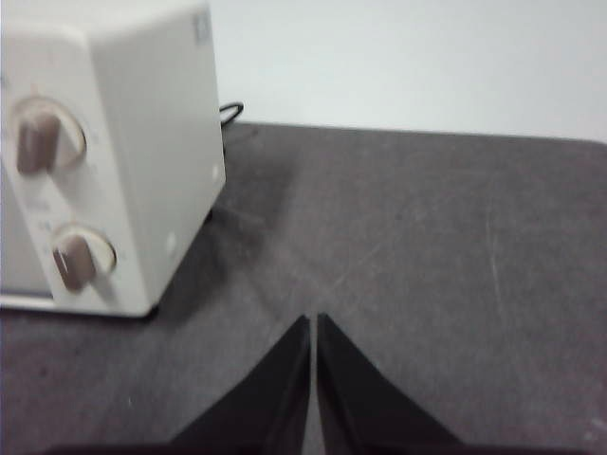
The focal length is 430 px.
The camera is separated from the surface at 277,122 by 70.6 cm.
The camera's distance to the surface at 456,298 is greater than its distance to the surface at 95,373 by 7.8 cm.
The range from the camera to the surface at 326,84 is 66.7 cm.
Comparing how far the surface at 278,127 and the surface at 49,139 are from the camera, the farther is the surface at 278,127.
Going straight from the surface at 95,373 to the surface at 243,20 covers 53.3 cm.
